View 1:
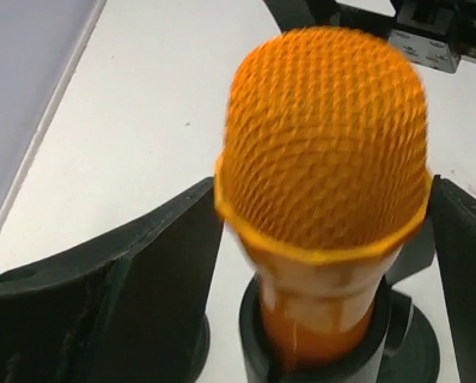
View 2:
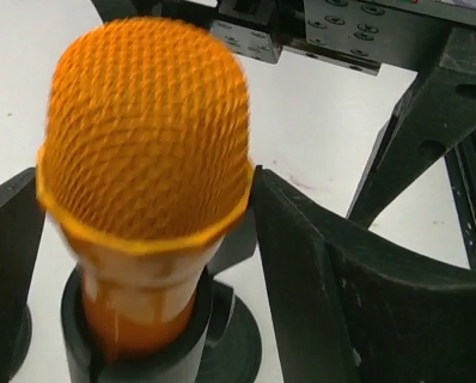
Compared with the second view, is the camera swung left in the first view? yes
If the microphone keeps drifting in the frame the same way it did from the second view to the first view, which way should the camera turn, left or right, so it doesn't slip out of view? right
